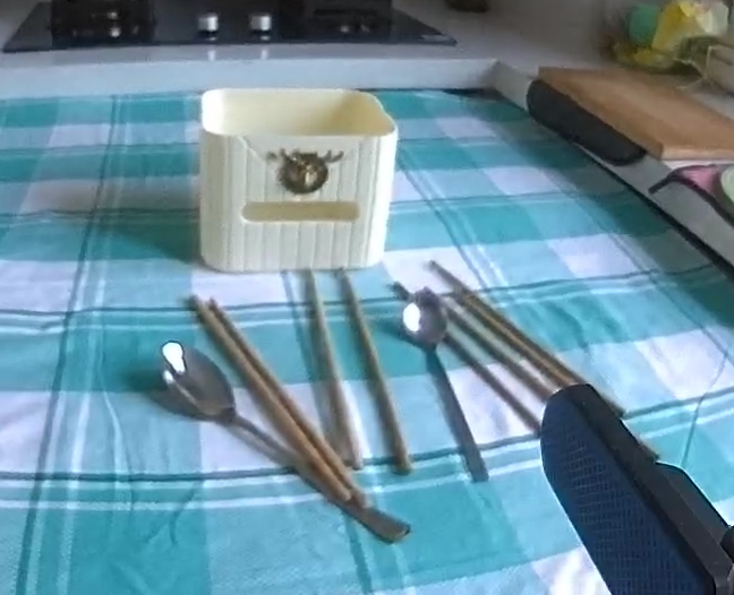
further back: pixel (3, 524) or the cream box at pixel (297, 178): the cream box at pixel (297, 178)
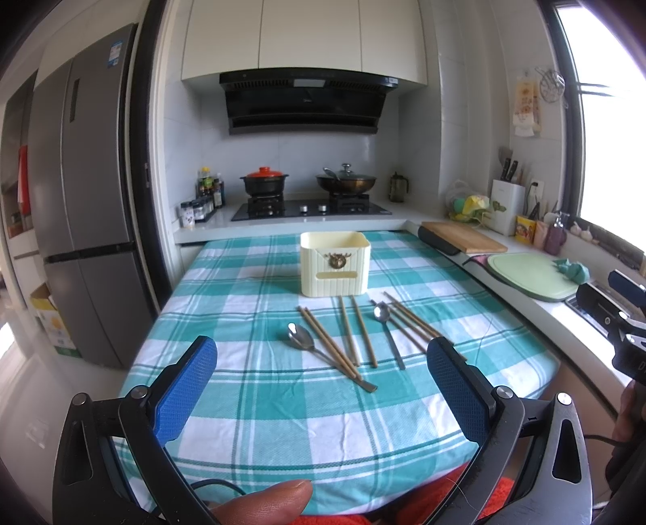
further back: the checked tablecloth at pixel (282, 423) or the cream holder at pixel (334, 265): the cream holder
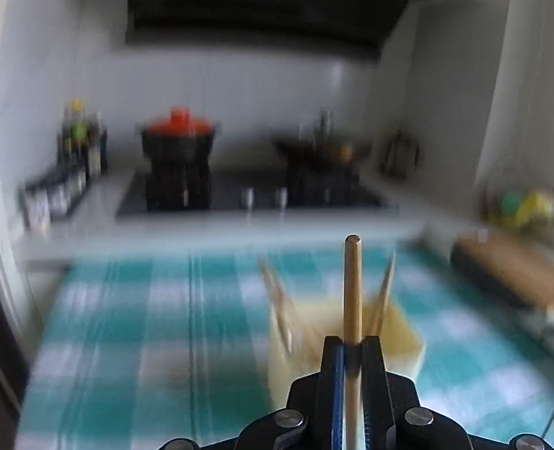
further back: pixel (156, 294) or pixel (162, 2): pixel (162, 2)
